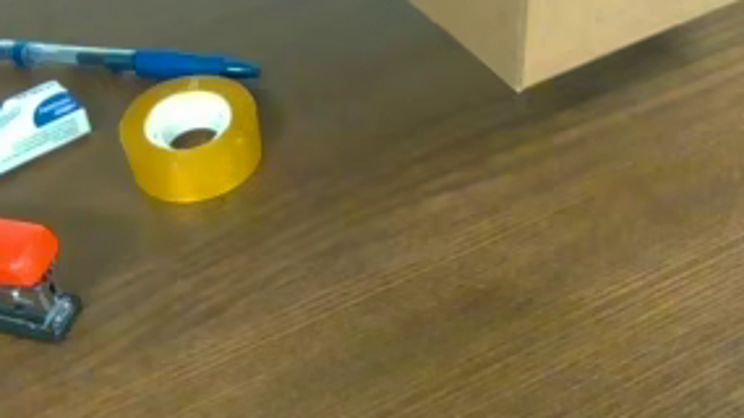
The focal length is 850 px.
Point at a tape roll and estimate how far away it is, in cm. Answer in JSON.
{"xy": [184, 111], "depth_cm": 33.6}
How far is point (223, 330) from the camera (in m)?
0.283
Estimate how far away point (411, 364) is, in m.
0.269
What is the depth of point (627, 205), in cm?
31.1
